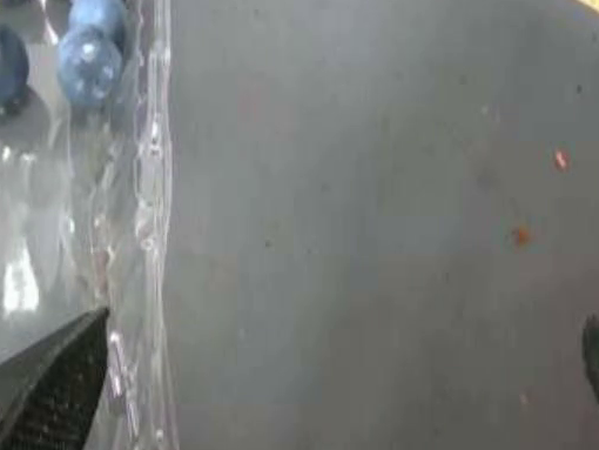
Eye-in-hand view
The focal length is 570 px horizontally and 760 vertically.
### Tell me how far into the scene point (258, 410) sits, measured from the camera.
Around 155mm.

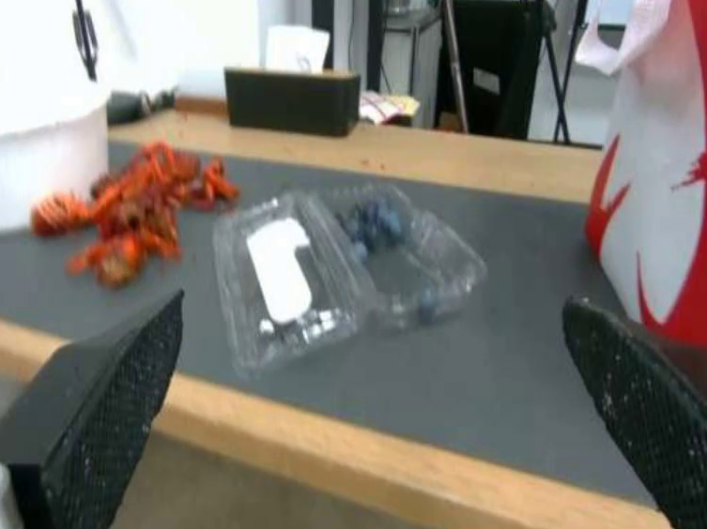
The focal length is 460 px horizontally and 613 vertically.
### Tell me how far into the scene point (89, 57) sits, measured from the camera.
Around 828mm.

